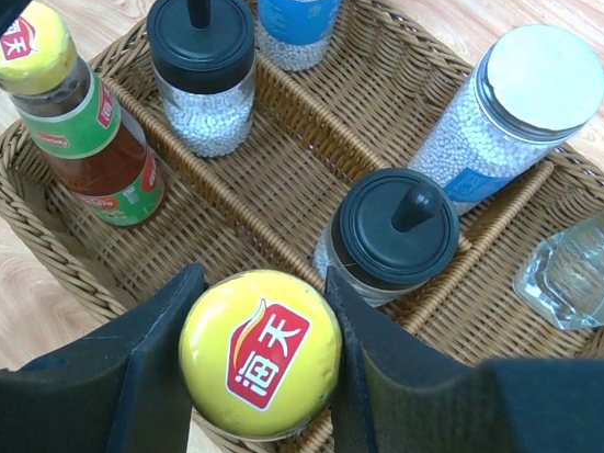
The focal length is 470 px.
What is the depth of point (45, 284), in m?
0.334
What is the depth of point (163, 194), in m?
0.334
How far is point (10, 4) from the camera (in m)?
0.127
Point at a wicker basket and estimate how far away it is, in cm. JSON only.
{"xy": [252, 217], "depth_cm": 29.5}
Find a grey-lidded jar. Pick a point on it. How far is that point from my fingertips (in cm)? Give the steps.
Where the fingertips would meet: at (262, 277), depth ≈ 14.9 cm
Grey-lidded jar: at (526, 102), depth ≈ 21.8 cm
Ahead = object depth - fingertip depth = 21.8 - 14.9 = 6.9 cm
Right of the fingertips ≈ 12.0 cm
Down from the fingertips ≈ -7.2 cm
Straight-line distance = sqrt(ahead^2 + right^2 + down^2) = sqrt(6.9^2 + 12.0^2 + (-7.2)^2) = 15.6 cm
